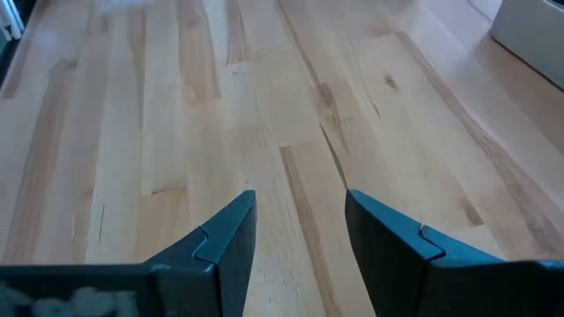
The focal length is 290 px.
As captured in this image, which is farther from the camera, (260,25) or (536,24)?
(260,25)

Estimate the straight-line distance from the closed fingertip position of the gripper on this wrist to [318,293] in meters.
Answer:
0.116

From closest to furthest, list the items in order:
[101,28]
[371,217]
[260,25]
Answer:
[371,217]
[260,25]
[101,28]

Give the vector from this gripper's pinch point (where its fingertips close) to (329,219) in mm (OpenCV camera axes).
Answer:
(27, 29, 113)

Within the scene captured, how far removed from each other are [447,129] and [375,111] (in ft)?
0.207

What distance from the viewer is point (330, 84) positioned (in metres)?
0.293

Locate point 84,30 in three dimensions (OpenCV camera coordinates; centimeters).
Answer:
(-28.1, -18.2, 40.3)

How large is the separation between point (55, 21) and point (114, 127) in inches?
10.64

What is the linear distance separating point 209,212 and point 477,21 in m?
0.352

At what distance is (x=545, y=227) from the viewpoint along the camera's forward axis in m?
0.200

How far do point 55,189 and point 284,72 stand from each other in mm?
252

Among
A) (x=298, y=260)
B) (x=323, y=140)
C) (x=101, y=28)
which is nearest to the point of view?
(x=298, y=260)

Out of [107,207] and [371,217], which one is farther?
[107,207]

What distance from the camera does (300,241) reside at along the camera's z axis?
0.707 feet

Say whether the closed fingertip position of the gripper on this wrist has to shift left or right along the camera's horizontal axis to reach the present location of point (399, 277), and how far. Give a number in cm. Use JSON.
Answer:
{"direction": "right", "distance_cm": 1.9}

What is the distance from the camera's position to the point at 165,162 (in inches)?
10.51

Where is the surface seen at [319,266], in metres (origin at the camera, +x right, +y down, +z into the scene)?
(0.028, 0.078, 0.205)

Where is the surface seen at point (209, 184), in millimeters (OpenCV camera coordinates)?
(-62, 23, 250)

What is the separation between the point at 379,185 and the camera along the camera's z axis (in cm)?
23.1

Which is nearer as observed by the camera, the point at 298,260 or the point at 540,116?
the point at 298,260

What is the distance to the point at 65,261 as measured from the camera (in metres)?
0.227

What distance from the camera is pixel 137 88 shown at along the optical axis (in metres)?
0.325

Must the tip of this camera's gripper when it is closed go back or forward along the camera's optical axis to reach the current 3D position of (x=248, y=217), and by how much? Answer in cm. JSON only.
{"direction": "back", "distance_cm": 2.4}

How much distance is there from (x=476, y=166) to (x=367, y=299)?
0.457ft

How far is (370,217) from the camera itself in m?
0.083

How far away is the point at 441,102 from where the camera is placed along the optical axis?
0.871ft

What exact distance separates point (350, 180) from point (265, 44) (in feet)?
0.651
